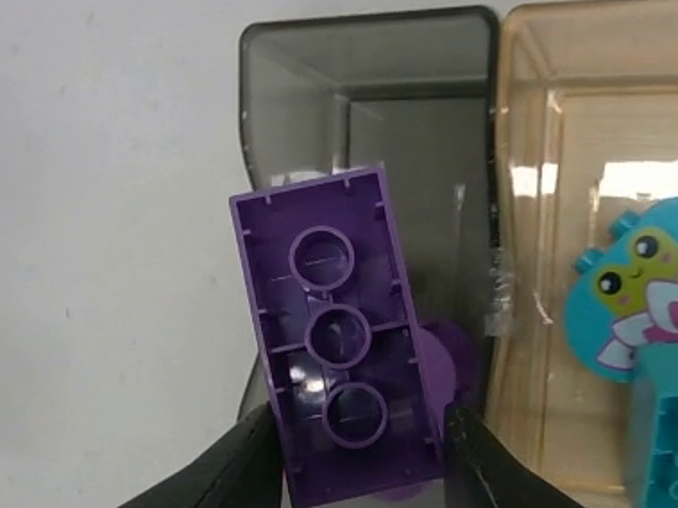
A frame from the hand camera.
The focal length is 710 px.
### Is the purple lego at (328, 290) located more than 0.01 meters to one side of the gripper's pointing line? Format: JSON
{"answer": true}

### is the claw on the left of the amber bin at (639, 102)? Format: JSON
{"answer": true}

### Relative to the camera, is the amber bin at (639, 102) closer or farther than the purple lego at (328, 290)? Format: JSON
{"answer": "farther"}

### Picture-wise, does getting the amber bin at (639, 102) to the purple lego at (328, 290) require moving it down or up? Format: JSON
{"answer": "down"}

